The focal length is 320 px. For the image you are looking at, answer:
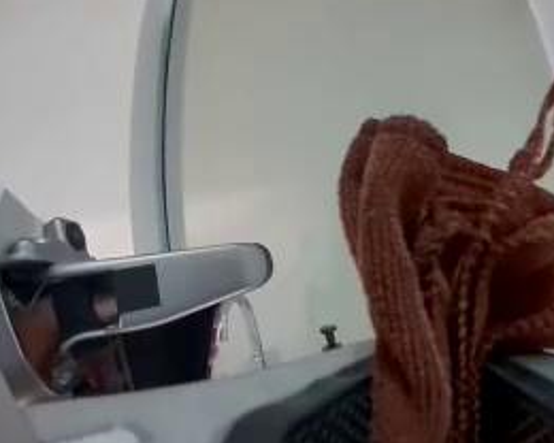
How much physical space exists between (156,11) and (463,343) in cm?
124.0

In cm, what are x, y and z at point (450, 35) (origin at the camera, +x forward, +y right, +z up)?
(100.5, 62.2, 74.7)

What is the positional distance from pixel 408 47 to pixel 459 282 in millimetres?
1206

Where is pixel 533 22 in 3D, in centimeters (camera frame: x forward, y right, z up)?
(99.2, 111.5, 96.4)

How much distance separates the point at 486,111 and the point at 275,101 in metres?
0.768

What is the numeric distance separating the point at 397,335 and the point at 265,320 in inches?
35.97

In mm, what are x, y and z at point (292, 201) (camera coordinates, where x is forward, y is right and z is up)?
(980, 45, 59)

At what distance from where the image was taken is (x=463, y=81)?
98.0cm

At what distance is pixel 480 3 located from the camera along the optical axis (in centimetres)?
101.5

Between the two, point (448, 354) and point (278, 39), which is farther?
point (278, 39)

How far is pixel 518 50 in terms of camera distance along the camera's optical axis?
981 mm

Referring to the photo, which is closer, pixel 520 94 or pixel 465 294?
pixel 465 294

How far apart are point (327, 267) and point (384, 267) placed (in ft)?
2.903

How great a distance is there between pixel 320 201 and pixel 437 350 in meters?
0.910

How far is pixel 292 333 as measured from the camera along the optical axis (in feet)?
3.091

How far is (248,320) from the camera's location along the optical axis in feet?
2.378

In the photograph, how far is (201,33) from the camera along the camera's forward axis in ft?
3.496

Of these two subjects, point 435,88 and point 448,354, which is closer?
point 448,354

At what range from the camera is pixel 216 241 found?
987 millimetres

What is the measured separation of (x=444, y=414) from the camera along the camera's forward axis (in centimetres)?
6.8

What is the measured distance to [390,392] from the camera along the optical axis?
0.248 ft
